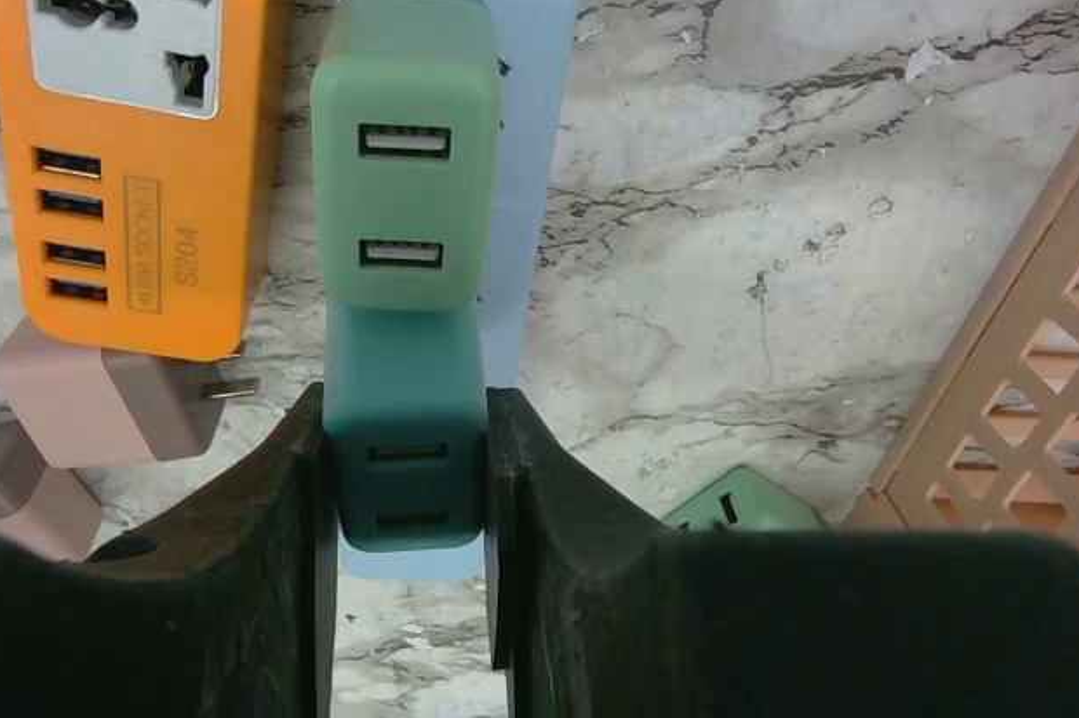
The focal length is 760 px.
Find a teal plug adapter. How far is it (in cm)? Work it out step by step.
Position in the image: (404, 84)
Edge pixels: (314, 143), (495, 148)
Size in the image = √((495 - 314)² + (148 - 143)²) = 181 px
Actual size ≈ 2.5 cm
Depth = focal length × actual size / size in the image = 760 × 2.5 / 181 = 10.5 cm
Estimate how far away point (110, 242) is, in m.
0.159
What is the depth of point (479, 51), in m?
0.104
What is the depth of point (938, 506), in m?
0.226
